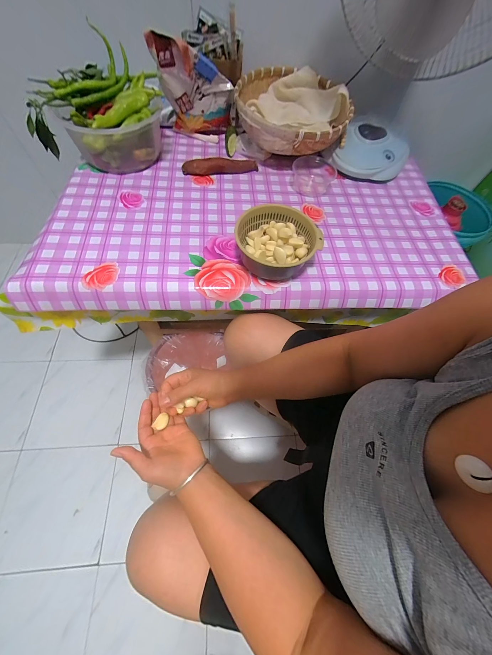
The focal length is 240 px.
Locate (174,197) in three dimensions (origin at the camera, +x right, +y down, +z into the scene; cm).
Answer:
(-16.8, -30.8, 57.1)

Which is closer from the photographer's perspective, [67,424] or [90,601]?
[90,601]

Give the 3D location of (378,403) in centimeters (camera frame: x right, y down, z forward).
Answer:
(15.4, 8.8, 28.0)

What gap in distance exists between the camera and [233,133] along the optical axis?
668 millimetres

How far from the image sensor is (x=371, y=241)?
1.828 feet

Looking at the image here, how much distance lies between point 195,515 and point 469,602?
0.892 ft

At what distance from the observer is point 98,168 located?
23.05 inches

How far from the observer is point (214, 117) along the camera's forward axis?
646mm

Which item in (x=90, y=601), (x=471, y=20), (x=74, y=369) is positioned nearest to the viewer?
(x=471, y=20)

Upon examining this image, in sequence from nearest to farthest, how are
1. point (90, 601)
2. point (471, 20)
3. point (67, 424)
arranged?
point (471, 20)
point (90, 601)
point (67, 424)

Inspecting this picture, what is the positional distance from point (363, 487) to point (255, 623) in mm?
181

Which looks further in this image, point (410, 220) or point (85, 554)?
point (85, 554)

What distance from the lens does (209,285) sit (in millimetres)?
473

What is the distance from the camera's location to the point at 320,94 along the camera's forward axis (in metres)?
0.69

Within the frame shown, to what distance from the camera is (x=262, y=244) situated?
50.1 cm

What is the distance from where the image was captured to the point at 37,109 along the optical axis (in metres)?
0.54

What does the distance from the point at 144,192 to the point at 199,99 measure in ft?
0.92

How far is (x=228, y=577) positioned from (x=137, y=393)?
736 millimetres

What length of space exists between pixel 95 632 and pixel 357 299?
1054mm

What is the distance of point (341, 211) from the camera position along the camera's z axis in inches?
23.67

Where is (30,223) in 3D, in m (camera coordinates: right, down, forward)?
(-0.949, -0.459, 1.058)

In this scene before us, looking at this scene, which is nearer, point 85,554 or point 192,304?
point 192,304

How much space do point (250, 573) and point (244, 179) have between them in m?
0.75
